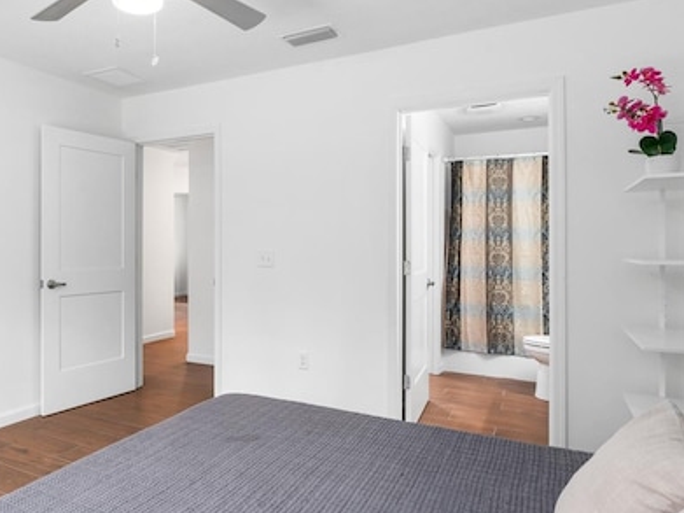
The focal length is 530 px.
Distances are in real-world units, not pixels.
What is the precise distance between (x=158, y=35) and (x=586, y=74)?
234 cm

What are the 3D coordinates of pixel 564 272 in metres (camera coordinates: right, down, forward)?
(1.14, 0.08, 3.03)

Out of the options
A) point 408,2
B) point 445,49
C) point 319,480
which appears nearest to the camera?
point 319,480

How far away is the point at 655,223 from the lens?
2.92 metres

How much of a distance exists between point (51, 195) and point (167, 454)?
2.62 meters

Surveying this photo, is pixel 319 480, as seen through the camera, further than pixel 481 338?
No

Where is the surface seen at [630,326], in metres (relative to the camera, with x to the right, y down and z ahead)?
(1.43, 0.35, 2.95)

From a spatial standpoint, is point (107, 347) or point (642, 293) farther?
point (107, 347)

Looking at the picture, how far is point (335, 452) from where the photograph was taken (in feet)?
5.52

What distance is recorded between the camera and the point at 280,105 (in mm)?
3643

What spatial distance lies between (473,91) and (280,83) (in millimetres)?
1271

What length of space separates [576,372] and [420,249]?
1.37m

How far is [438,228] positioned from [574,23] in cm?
235

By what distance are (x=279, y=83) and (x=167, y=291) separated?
3.65 metres

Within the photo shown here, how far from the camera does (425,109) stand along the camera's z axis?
11.1 feet

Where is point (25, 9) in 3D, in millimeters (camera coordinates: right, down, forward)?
(-1639, -1282, 2520)

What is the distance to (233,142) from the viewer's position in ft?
12.4

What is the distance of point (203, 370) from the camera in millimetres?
4985

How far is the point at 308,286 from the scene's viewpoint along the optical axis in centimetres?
358

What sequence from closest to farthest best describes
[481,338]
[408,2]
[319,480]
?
1. [319,480]
2. [408,2]
3. [481,338]

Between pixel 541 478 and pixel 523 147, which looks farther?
pixel 523 147

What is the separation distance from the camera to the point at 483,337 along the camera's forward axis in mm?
5236

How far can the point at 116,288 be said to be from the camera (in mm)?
3963
